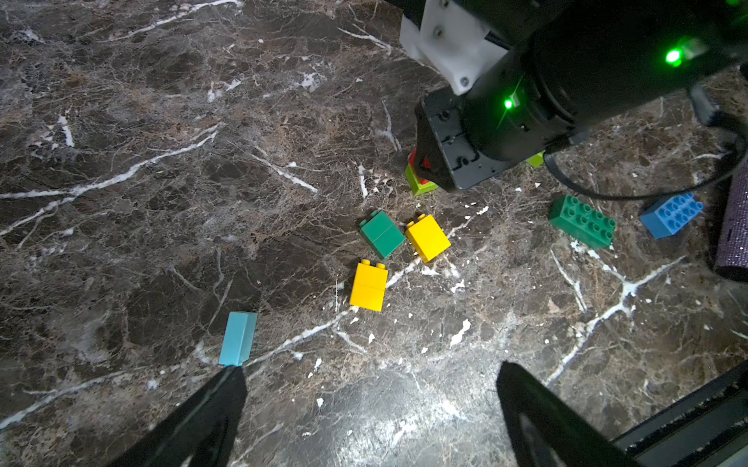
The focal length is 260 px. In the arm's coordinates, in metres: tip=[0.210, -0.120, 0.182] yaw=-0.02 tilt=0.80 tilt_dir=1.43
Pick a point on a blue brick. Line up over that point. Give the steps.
Blue brick: pixel (674, 211)
Going straight down, the gripper lands at: (345, 339)
Error right in the image: about 0.398 m
Error up in the image: about 0.134 m
Image right, in the arm's axes = (cos(yaw), sin(yaw)) = (cos(-0.02), sin(-0.02)) = (1.000, -0.020)
Image up, in the arm's axes = (-sin(yaw), cos(yaw)) = (0.020, 1.000)
Move = error right * image right + error up * image up = 0.398 * (1.000, -0.020) + 0.134 * (0.020, 1.000) = (0.401, 0.126) m
New position = tip + move = (0.210, -0.120) + (0.401, 0.126) = (0.611, 0.006) m
Length of the move = sqrt(0.401^2 + 0.126^2) = 0.420 m
Already lined up (within 0.02 m)? 0.420 >= 0.02, so no
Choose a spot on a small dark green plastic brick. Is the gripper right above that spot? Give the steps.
Small dark green plastic brick: pixel (575, 216)
Going straight down, the gripper lands at: (345, 339)
Error right in the image: about 0.264 m
Error up in the image: about 0.123 m
Image right, in the arm's axes = (cos(yaw), sin(yaw)) = (cos(-0.02), sin(-0.02)) = (1.000, -0.020)
Image up, in the arm's axes = (-sin(yaw), cos(yaw)) = (0.020, 1.000)
Move = error right * image right + error up * image up = 0.264 * (1.000, -0.020) + 0.123 * (0.020, 1.000) = (0.266, 0.118) m
New position = tip + move = (0.210, -0.120) + (0.266, 0.118) = (0.476, -0.002) m
Length of the move = sqrt(0.266^2 + 0.118^2) = 0.291 m
Lined up (within 0.02 m)? 0.291 >= 0.02, so no
